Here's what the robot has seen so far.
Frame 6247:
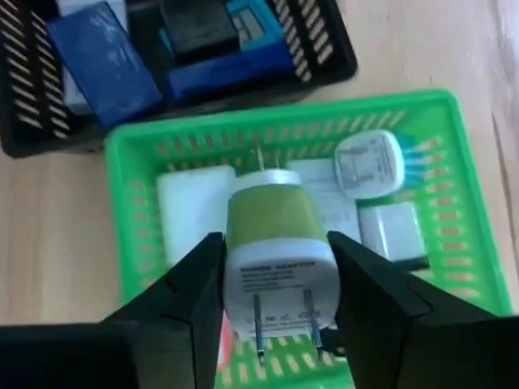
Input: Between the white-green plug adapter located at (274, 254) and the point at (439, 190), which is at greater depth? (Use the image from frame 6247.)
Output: The point at (439, 190).
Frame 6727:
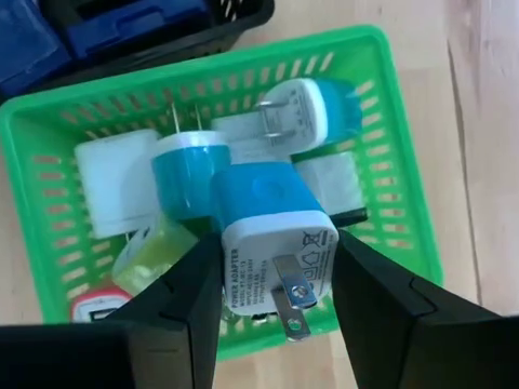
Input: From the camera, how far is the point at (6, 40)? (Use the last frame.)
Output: Approx. 149 mm.
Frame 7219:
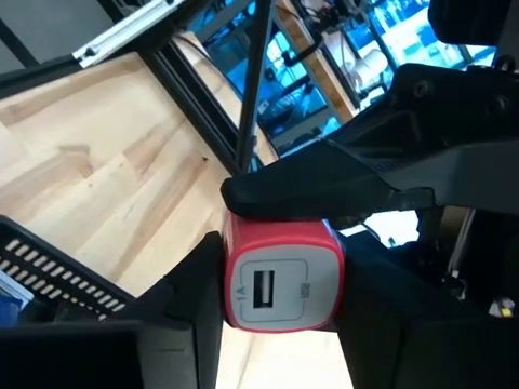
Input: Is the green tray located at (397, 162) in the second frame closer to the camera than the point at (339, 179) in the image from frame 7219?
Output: No.
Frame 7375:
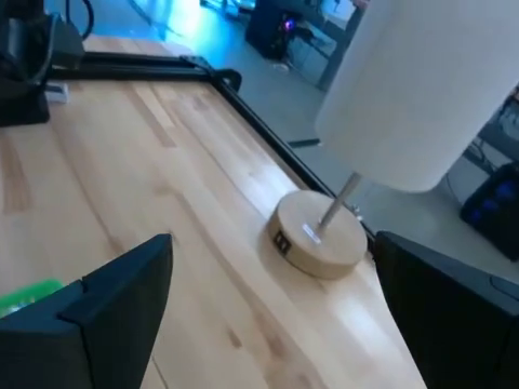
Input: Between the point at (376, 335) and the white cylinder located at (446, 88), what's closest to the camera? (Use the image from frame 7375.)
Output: The white cylinder located at (446, 88).
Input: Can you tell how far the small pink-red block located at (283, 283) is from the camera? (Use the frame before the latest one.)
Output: Approx. 87 mm.
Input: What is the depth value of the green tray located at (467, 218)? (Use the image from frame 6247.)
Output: Approx. 155 mm.
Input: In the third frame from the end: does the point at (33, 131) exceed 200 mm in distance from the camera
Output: No.
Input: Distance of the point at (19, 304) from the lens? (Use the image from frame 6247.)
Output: Approx. 178 mm.
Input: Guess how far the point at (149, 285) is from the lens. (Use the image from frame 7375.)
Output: Approx. 85 mm.
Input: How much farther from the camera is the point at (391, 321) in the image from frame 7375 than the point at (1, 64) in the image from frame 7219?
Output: 152 mm.
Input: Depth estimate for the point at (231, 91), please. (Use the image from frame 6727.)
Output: Approx. 154 mm.
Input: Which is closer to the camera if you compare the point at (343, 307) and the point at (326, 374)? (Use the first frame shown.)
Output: The point at (343, 307).
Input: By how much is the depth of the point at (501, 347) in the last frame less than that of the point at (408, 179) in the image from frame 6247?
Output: 103 mm.
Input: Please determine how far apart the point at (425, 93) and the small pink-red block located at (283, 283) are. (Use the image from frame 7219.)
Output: Approx. 70 mm.
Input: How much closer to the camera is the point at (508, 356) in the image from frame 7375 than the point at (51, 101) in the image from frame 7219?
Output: 279 mm.
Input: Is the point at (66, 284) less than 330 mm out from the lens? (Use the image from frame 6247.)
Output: Yes.
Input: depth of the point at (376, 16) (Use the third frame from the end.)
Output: Approx. 199 mm.
